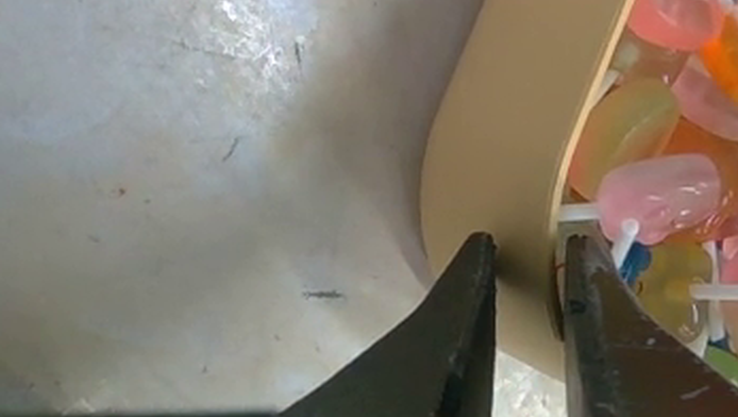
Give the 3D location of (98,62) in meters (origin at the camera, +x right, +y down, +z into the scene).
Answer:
(-0.039, -0.022, 0.143)

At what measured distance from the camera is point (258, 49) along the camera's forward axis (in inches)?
6.11

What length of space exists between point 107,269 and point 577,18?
0.272 ft

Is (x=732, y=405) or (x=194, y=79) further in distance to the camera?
(x=194, y=79)

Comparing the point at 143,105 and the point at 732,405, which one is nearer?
the point at 732,405

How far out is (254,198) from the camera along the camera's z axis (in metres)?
0.16

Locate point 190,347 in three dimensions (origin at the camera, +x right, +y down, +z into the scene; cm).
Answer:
(-2.8, 2.3, 16.0)

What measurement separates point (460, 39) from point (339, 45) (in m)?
0.03

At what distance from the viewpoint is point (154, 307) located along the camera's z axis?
6.13 inches

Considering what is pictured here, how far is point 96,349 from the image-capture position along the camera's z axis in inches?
5.99

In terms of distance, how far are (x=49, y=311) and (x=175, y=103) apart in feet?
0.12

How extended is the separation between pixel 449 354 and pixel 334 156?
0.08m

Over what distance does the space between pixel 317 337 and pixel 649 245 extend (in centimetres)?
6.3

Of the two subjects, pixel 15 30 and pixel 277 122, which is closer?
pixel 15 30

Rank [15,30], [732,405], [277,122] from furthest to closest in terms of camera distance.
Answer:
[277,122]
[15,30]
[732,405]

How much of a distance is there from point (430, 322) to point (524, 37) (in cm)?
6.5

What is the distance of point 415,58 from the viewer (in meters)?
0.17

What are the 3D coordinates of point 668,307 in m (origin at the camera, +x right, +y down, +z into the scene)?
(0.056, 0.019, 0.167)

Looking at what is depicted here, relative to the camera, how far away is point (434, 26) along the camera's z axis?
0.564 feet

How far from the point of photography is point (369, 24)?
0.16m

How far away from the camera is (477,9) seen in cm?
17.6

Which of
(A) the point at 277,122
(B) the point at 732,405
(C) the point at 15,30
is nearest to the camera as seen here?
(B) the point at 732,405

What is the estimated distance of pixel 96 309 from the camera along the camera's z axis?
0.495ft
